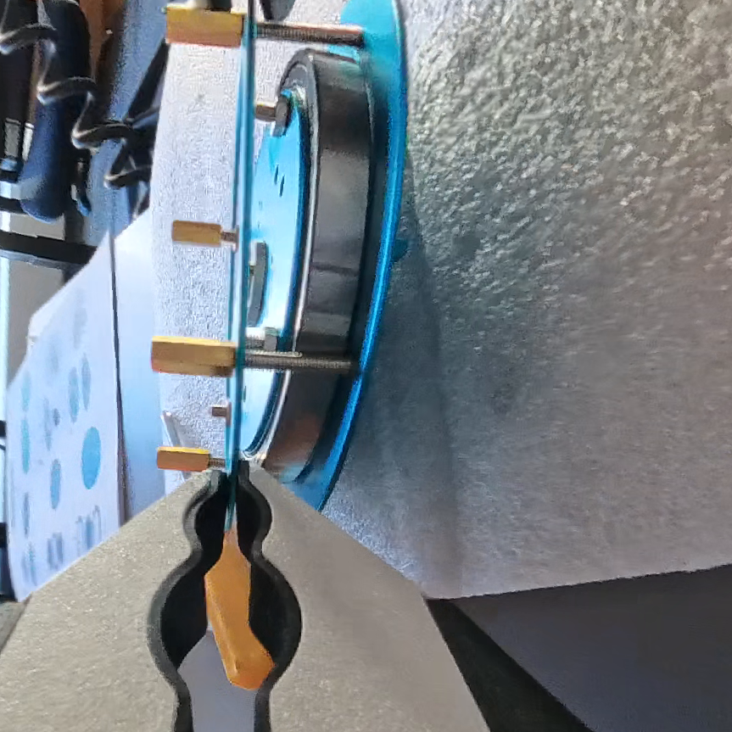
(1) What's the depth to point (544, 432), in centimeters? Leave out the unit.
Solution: 14
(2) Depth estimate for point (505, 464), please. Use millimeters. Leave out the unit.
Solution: 149
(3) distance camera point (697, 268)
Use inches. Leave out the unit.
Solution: 5
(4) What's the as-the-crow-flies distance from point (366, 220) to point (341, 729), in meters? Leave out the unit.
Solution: 0.09
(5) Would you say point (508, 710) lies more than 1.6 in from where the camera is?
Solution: yes
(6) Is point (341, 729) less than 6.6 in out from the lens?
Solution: yes
